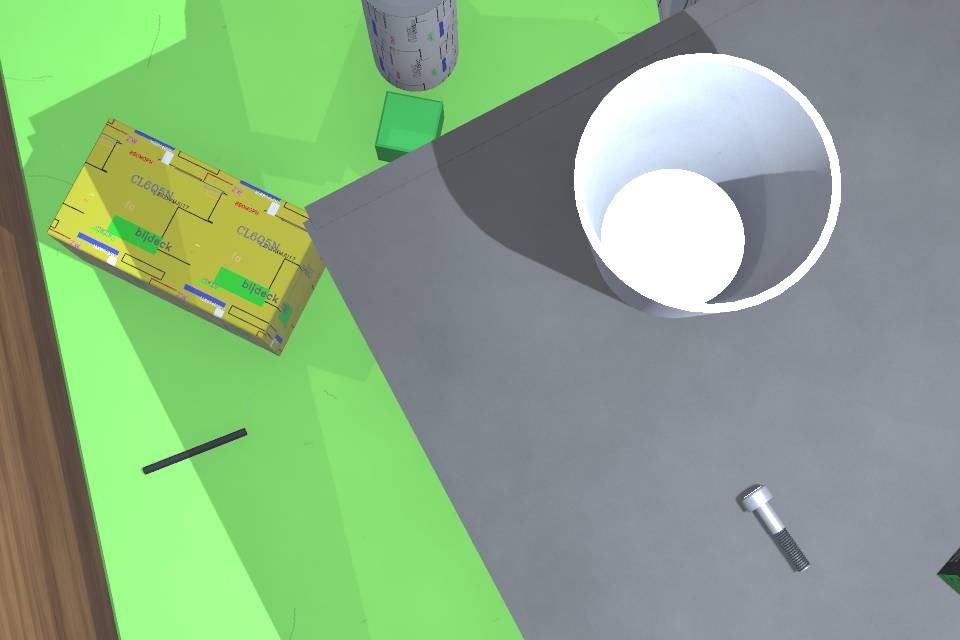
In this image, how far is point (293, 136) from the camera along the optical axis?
0.897 meters

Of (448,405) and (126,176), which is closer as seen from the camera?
(448,405)

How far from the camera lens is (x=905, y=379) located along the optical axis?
0.577 meters

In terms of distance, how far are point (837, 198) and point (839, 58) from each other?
0.129 metres

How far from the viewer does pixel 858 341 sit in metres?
0.580

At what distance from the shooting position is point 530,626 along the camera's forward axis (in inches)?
22.12

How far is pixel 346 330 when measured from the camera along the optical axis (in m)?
0.877

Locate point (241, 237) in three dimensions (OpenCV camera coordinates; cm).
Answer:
(-13.3, -4.6, 81.0)

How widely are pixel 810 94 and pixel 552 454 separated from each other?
182 millimetres

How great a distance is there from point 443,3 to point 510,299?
0.843 ft

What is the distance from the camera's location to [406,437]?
86.7cm

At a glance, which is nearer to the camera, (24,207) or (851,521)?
(851,521)

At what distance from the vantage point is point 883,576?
1.853 ft

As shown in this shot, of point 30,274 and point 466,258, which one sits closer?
point 466,258

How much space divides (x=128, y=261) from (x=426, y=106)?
19.7 centimetres

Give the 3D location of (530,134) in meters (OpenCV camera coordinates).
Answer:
(0.021, -0.076, 0.594)

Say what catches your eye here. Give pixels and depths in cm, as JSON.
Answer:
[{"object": "cup", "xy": [705, 186], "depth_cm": 58.6}]

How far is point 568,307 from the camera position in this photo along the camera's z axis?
58.2 centimetres
